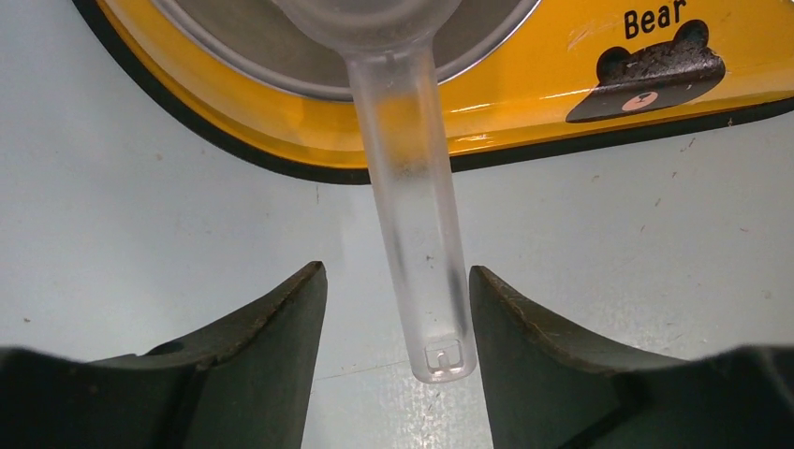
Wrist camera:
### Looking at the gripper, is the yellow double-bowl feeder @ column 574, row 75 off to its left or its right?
right

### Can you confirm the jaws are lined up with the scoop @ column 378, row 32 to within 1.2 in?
no

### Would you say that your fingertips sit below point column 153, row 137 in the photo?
yes

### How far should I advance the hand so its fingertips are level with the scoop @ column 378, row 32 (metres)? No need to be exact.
about 0.03 m

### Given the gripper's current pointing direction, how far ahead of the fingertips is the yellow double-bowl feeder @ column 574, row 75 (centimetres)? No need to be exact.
about 4 cm

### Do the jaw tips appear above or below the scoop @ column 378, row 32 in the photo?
below

